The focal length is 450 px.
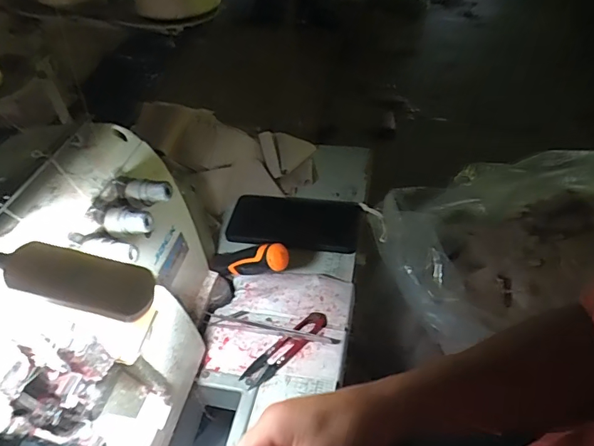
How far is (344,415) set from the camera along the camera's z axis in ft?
0.913

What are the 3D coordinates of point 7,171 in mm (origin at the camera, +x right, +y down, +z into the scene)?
(-208, -37, 324)

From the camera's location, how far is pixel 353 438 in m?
0.271

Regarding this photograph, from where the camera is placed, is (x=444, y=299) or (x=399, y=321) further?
(x=399, y=321)

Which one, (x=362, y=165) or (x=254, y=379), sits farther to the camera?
(x=362, y=165)

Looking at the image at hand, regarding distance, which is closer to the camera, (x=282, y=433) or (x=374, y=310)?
(x=282, y=433)

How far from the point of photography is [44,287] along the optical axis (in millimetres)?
236

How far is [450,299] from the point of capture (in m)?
0.449

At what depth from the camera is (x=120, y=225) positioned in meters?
0.329

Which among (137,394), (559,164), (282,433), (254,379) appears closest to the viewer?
(282,433)

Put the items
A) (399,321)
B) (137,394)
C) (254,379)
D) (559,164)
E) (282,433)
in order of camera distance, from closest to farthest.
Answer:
(282,433) < (137,394) < (254,379) < (559,164) < (399,321)

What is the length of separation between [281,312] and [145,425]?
176mm

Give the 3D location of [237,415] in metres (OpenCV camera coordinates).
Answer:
(-0.054, 0.176, 0.412)

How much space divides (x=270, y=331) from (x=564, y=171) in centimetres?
38.9

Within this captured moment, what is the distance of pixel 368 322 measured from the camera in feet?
2.109

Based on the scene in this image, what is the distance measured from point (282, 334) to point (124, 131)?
0.247 meters

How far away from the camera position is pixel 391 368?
2.058 feet

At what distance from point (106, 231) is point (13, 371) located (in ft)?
0.355

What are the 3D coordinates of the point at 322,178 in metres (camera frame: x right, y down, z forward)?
(0.036, -0.064, 0.643)

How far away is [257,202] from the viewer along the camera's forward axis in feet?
2.053

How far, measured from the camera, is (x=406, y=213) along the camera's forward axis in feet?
1.925

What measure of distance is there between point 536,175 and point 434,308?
227 millimetres

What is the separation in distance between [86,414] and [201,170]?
330 millimetres
